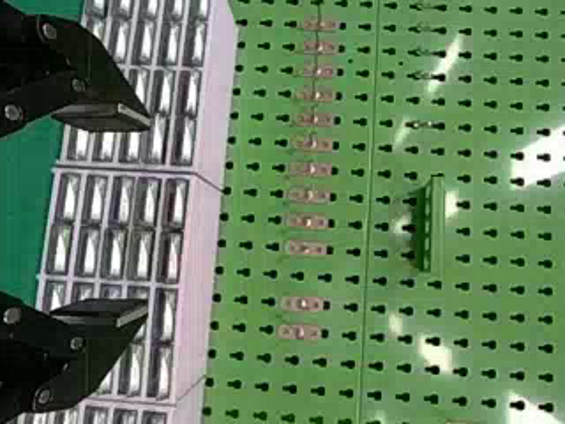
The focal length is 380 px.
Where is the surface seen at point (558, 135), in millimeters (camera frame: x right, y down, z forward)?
(521, -146, 677)

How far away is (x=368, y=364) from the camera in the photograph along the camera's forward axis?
26.11 inches

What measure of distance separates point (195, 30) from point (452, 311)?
64.5cm

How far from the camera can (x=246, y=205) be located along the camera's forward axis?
0.726 m

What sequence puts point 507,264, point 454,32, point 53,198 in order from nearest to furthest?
1. point 53,198
2. point 507,264
3. point 454,32

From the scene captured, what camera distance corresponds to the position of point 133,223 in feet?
1.877

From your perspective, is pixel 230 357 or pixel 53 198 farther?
pixel 230 357

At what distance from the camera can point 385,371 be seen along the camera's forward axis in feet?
2.148

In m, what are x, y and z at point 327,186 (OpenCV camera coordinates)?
(0.085, -0.048, 0.714)

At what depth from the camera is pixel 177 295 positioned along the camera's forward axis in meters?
0.561

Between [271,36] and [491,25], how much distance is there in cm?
43.8

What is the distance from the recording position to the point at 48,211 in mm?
603

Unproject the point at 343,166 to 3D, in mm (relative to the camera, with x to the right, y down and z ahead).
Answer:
(116, -85, 715)

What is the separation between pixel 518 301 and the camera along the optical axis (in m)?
0.646

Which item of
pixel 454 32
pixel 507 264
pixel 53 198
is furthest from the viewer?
pixel 454 32

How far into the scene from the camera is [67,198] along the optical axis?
1.948 ft

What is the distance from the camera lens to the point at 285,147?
0.748 m

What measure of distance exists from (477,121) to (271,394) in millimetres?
633

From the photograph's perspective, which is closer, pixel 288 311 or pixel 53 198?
pixel 53 198

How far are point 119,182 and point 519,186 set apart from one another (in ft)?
2.267

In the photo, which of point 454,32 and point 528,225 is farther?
point 454,32

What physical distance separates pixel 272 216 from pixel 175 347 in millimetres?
281

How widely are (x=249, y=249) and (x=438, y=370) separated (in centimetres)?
40.7
